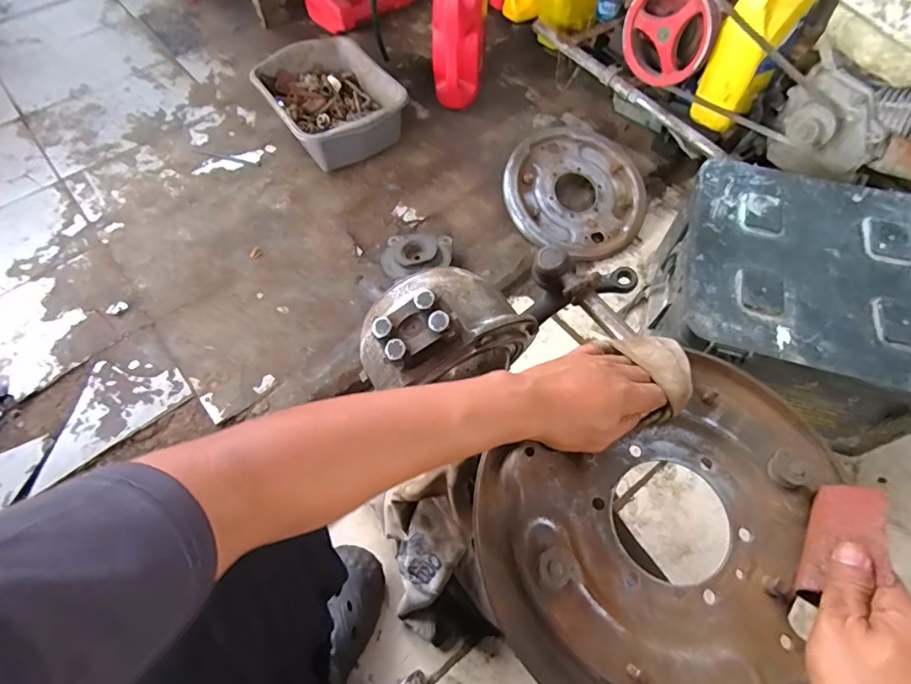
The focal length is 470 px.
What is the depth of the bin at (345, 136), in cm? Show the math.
Endpoints: (295, 42), (382, 151)
True span ~ 32.5 cm
Apparent span = sqrt((382 - 295)**2 + (151 - 42)**2) = 139 px
Depth = focal length * true span / apparent span = 470 * 32.5 / 139 = 109.9 cm
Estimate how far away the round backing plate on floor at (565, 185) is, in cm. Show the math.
Endpoints: (502, 193), (646, 193)
True span ~ 30.5 cm
Apparent span = 646 - 502 = 144 px
Depth = focal length * true span / apparent span = 470 * 30.5 / 144 = 99.5 cm
